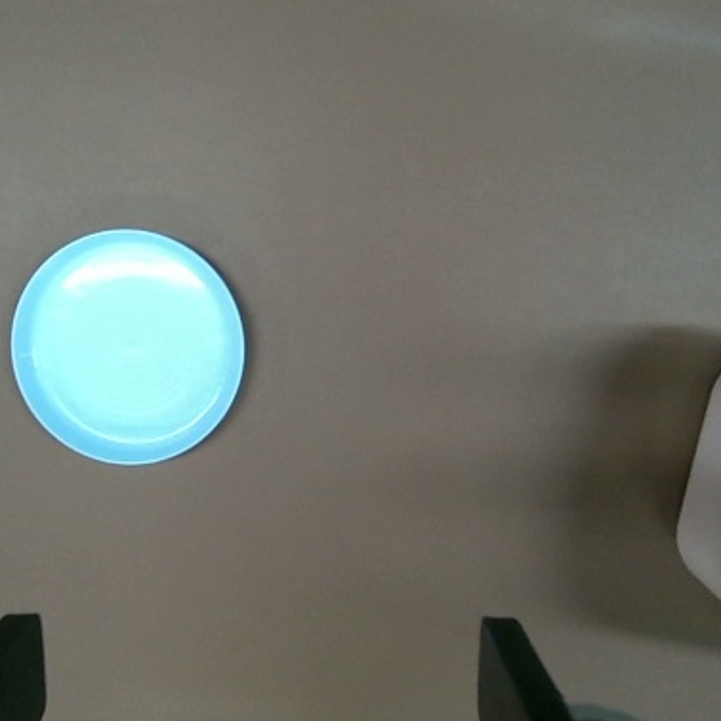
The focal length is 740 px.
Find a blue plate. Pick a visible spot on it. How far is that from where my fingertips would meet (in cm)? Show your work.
Where the fingertips would meet: at (261, 659), depth ~ 16.4 cm
Blue plate: at (130, 342), depth ~ 59.3 cm
Ahead = object depth - fingertip depth = 59.3 - 16.4 = 42.9 cm
Right of the fingertips ~ -13.1 cm
Down from the fingertips ~ -9.2 cm
Straight-line distance = sqrt(ahead**2 + right**2 + down**2) = sqrt(42.9**2 + (-13.1)**2 + (-9.2)**2) = 45.8 cm
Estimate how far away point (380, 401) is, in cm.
59.8
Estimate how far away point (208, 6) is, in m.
0.567
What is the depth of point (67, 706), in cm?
63.6
